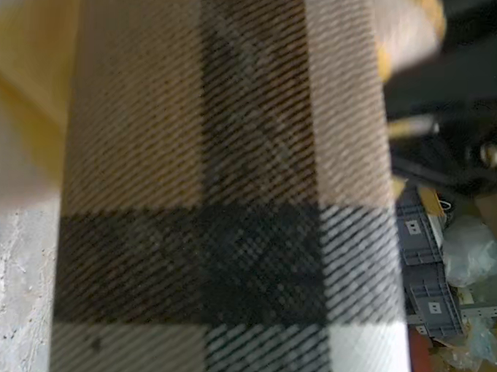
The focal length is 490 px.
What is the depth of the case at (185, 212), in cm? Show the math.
Real span: about 6.0 cm
Opposite edges: (60, 212), (393, 212)
Span in the image = 393 - 60 = 333 px
Depth = focal length * real span / span in the image = 490 * 6.0 / 333 = 8.8 cm
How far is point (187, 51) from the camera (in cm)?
8.8
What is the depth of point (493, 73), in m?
0.125
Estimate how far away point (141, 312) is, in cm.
7.8
